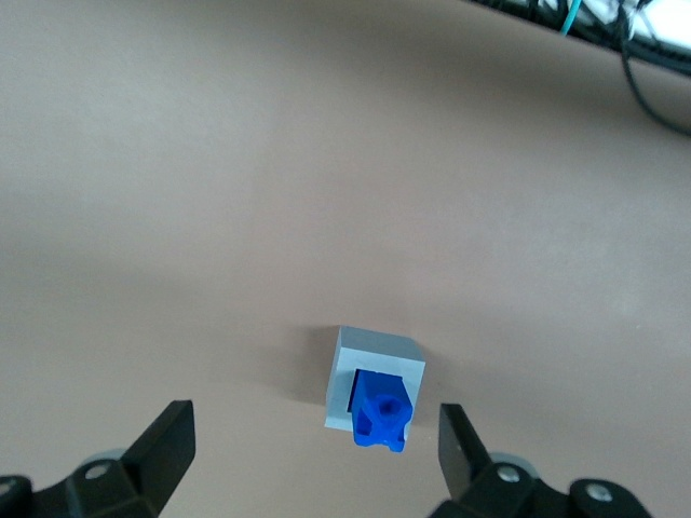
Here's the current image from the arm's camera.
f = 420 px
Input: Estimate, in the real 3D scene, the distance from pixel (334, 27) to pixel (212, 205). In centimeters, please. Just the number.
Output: 24
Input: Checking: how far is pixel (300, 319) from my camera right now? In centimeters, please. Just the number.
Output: 50
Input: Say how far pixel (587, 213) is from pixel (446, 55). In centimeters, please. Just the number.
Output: 25
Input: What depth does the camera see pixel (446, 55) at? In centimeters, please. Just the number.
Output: 47
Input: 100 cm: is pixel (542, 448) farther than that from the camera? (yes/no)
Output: No
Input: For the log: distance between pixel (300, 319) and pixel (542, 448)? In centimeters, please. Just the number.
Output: 36
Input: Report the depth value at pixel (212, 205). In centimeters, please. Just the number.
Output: 48
